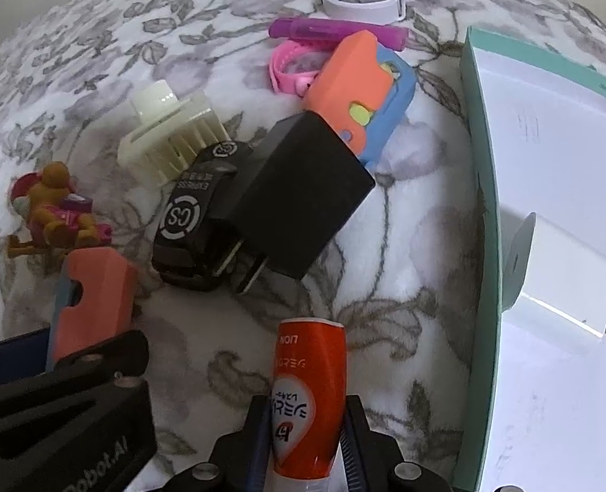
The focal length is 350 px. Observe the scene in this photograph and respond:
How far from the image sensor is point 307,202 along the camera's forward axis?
12.2 centimetres

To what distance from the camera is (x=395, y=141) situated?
16.5cm

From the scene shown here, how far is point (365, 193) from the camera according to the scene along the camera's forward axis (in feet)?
0.439

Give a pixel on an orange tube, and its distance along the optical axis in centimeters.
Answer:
[308, 397], 9.8 centimeters

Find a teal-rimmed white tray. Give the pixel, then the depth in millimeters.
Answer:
(477,153), 145 millimeters

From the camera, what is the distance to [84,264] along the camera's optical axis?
0.403 feet

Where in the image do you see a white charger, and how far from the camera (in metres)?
[559,278], 0.100 metres

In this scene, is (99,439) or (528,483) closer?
(99,439)

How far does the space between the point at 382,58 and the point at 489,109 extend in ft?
0.219

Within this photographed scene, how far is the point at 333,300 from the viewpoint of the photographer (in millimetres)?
136

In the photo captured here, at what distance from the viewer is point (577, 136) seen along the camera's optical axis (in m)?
0.156

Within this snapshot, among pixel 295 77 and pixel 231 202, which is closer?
pixel 231 202

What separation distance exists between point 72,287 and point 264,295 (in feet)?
0.268

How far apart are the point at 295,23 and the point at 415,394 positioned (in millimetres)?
206

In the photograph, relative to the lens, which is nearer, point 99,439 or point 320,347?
point 99,439

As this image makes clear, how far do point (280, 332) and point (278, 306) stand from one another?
0.089 ft

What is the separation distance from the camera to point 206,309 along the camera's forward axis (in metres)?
0.141

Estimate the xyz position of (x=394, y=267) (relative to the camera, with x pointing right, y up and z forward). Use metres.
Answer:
(0.037, -0.008, 0.139)

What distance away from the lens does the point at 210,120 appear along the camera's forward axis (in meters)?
0.153

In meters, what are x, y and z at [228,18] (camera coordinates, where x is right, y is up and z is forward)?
(-0.059, 0.191, 0.239)
